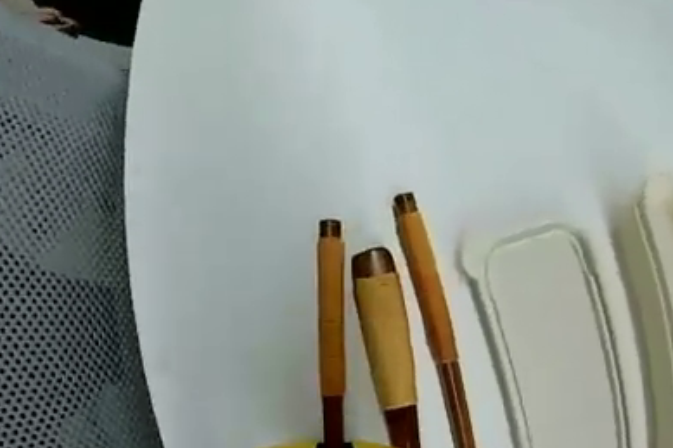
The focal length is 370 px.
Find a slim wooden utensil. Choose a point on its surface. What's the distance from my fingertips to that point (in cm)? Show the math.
Where the fingertips would meet: pixel (358, 429), depth ≈ 12.8 cm
Slim wooden utensil: pixel (381, 307), depth ≈ 12.1 cm
Ahead = object depth − fingertip depth = 12.1 − 12.8 = -0.7 cm
Right of the fingertips ≈ 0.6 cm
Down from the fingertips ≈ -4.6 cm
Total distance = √(ahead² + right² + down²) = √((-0.7)² + 0.6² + (-4.6)²) = 4.7 cm
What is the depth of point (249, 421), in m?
0.123
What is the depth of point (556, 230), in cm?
12.6
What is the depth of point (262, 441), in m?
0.121
